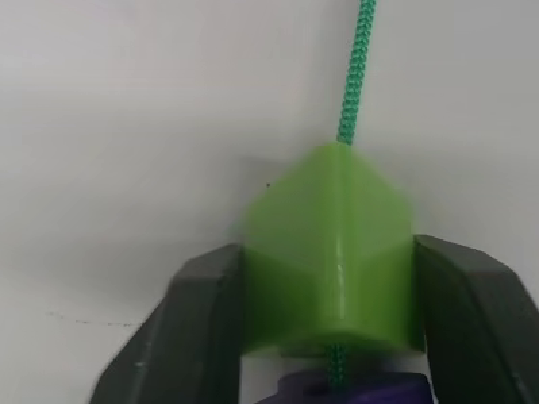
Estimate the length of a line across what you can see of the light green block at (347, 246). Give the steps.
Actual size ≈ 2.9 cm
Edges: (245, 251), (414, 244)
Size in pixels = √((414 − 245)² + (251 − 244)²) = 169 px
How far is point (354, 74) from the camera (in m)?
0.101
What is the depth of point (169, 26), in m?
0.114
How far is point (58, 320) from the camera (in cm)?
11.1
